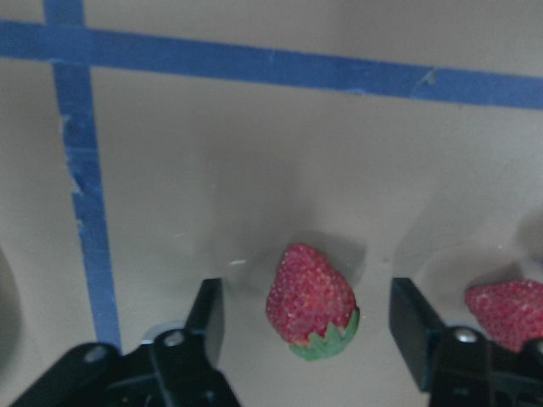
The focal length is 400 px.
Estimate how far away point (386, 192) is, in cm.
13.5
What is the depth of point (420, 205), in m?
0.139
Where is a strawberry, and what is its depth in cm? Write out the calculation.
Location: (311, 309)
Endpoints: (277, 271), (346, 344)
Apparent size = sqrt((346 - 277)^2 + (344 - 271)^2) = 100 px
Real size ≈ 3.3 cm
Distance from the camera = focal length * real size / apparent size = 400 * 3.3 / 100 = 13.2 cm
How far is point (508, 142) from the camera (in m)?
0.128
